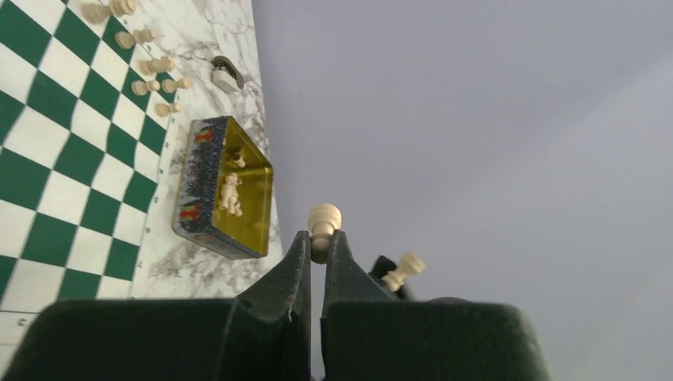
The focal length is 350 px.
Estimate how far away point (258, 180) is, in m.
0.62
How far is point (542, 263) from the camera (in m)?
0.71
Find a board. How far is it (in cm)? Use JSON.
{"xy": [85, 132], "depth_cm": 31.2}
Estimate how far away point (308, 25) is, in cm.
75.0
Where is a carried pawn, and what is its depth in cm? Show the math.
Position in the image: (141, 87)
Edge pixels: (131, 88), (159, 88)
Span in the image = 159 - 131 = 28 px
Physical span ~ 3.0 cm
Depth = focal length * physical span / span in the image = 350 * 3.0 / 28 = 37.5 cm
